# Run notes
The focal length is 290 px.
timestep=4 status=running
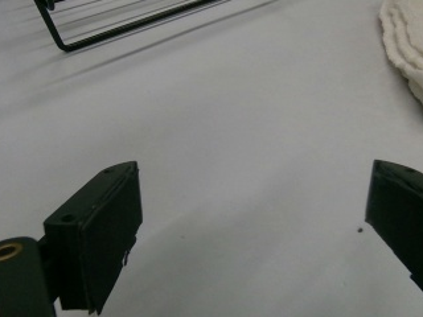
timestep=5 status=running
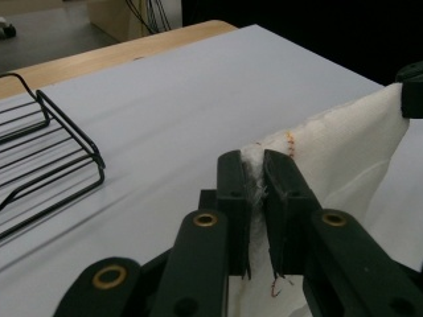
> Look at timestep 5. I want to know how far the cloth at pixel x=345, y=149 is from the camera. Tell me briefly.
The cloth at pixel x=345, y=149 sits 0.124 m from the camera.
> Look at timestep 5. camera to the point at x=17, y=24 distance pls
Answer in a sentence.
The distance from the camera to the point at x=17, y=24 is 1.800 m.
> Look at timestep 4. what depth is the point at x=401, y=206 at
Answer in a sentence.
The distance between the lens and the point at x=401, y=206 is 0.078 m.
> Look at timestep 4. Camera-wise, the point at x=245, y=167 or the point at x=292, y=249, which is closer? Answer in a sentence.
Between the point at x=245, y=167 and the point at x=292, y=249, the one more in the foreground is the point at x=292, y=249.
